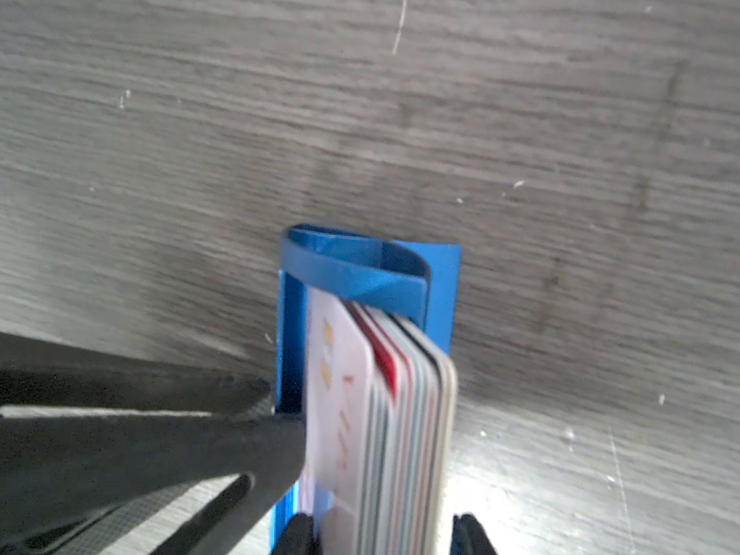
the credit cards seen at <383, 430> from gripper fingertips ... 4 centimetres
